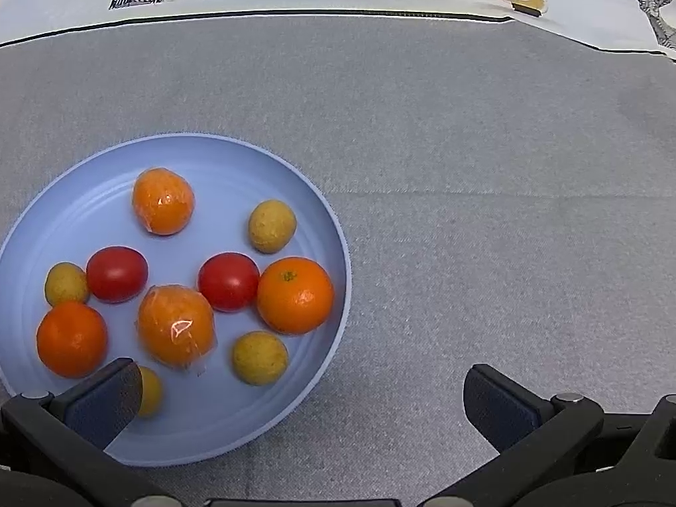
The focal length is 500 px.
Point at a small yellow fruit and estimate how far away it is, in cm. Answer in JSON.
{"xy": [258, 353], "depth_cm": 23.0}
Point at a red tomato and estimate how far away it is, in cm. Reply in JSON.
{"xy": [228, 278], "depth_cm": 24.8}
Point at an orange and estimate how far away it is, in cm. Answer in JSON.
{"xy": [295, 290], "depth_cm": 23.6}
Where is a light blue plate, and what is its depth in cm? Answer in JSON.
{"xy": [210, 413], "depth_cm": 23.0}
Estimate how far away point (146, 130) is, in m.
0.341
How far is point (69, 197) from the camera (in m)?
0.287
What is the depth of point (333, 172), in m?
0.319
